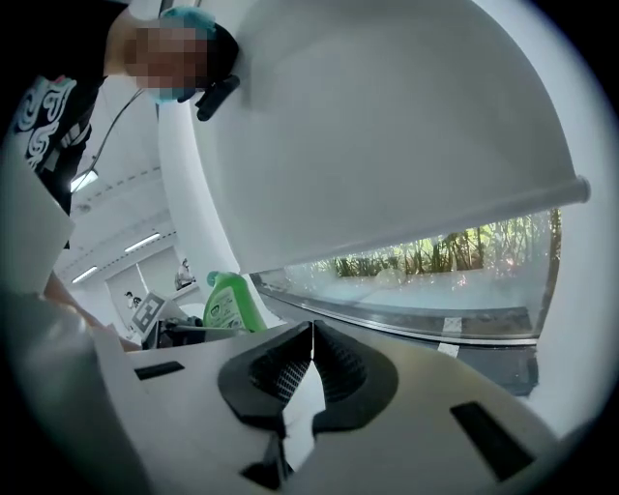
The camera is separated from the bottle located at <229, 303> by 18.3 centimeters.
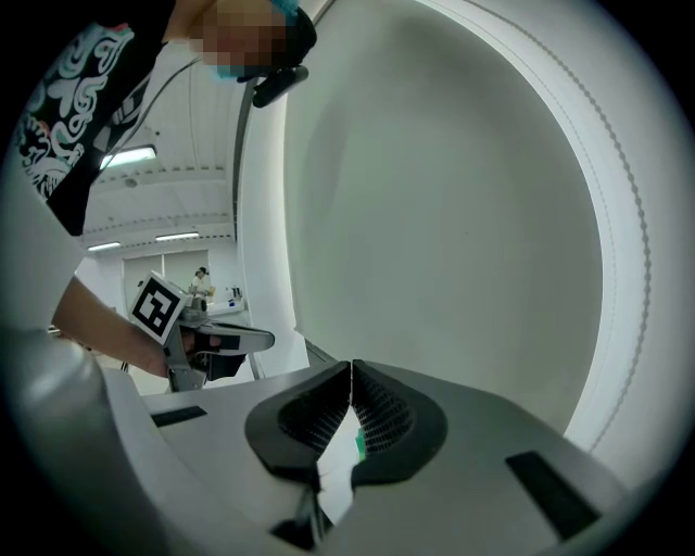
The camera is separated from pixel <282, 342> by 65.0 centimeters.
